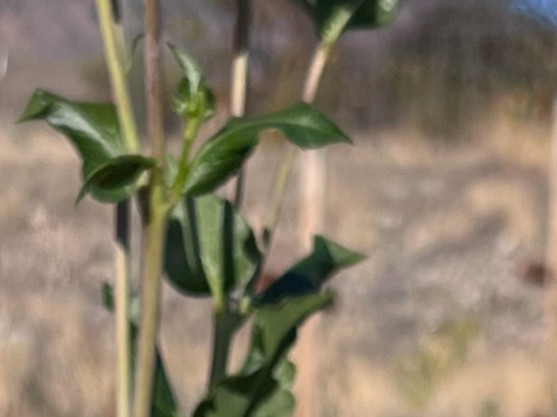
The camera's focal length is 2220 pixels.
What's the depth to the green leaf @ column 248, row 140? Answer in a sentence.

The distance from the camera to the green leaf @ column 248, row 140 is 81.3 cm.

